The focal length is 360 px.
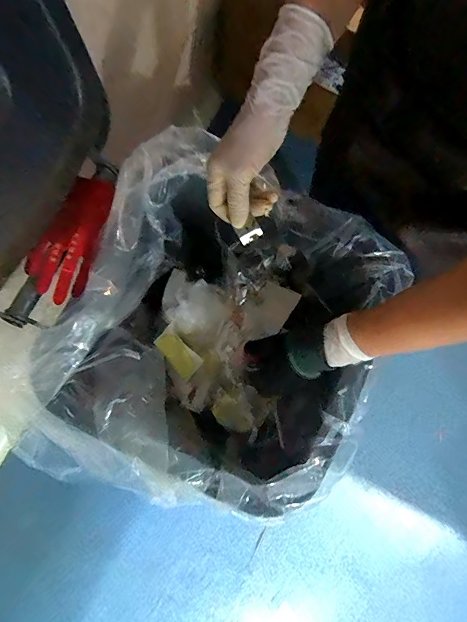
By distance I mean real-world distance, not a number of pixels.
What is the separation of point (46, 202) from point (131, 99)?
0.37m

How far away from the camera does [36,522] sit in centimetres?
91.9

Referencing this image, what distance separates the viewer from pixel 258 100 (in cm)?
33.9

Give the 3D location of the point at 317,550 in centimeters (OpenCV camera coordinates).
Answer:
(21.8, 62.1, 94.3)

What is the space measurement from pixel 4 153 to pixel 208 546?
3.036 feet

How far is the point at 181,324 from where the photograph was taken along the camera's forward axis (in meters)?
0.59

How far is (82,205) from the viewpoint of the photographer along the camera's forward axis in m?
0.50

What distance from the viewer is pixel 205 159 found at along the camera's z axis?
1.724ft

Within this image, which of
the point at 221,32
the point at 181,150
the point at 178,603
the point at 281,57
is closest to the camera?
the point at 281,57

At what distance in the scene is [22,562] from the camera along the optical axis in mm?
905

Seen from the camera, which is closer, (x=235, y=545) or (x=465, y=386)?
(x=235, y=545)

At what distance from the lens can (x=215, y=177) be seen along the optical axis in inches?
14.99

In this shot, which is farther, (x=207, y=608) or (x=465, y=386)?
(x=465, y=386)

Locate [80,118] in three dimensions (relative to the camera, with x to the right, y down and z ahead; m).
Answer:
(-0.200, -0.253, 0.476)

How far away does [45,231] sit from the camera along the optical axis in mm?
476

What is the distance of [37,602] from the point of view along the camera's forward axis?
0.89 m

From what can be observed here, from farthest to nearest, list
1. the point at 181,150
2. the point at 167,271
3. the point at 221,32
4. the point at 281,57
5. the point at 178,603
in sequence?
the point at 221,32 → the point at 178,603 → the point at 167,271 → the point at 181,150 → the point at 281,57

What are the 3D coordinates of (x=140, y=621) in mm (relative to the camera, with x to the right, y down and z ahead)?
(-222, 738, 863)

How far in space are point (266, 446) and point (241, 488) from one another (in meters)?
0.12

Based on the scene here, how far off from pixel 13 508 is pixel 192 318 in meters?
0.76

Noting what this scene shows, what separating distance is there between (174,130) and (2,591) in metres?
1.12

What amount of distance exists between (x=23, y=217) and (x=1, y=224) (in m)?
0.03

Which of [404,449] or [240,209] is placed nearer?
[240,209]
